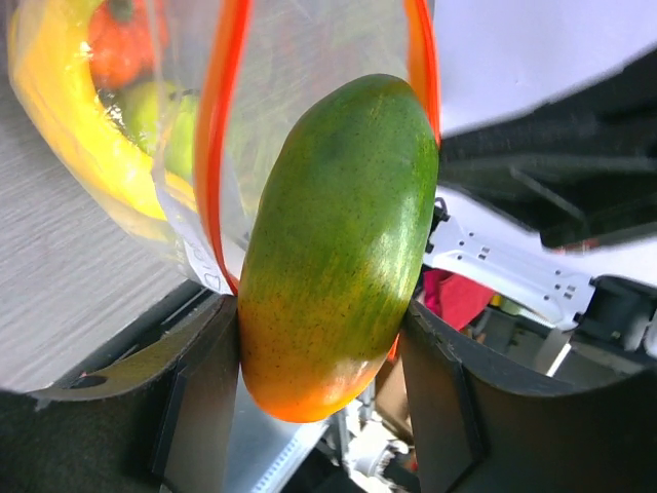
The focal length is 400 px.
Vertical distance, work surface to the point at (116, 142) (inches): 2.8
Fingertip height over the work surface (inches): 9.2
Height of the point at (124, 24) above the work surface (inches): 2.3
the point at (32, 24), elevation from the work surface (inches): 2.2
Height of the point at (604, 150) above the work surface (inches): 11.8
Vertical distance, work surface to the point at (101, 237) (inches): 0.0
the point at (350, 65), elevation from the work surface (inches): 0.0
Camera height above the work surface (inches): 11.9
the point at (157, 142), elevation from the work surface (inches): 2.5
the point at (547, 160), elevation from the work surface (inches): 11.2
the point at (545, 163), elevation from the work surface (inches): 11.1
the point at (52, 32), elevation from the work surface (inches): 2.5
